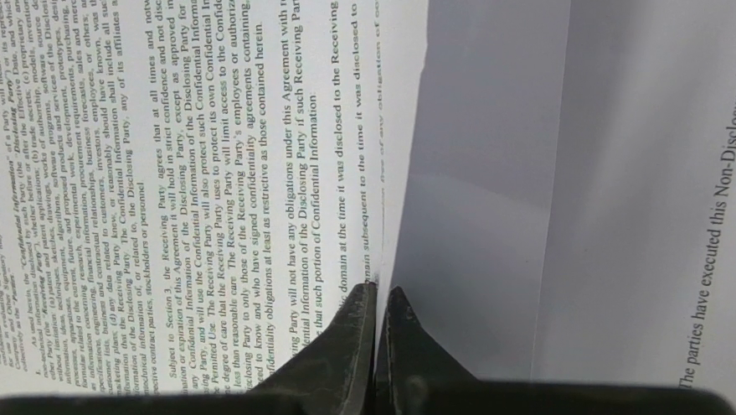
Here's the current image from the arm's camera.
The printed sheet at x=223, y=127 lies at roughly 0.176 m from the camera.
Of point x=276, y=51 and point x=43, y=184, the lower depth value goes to point x=276, y=51.
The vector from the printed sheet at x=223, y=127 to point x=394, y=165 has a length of 0.060 m.
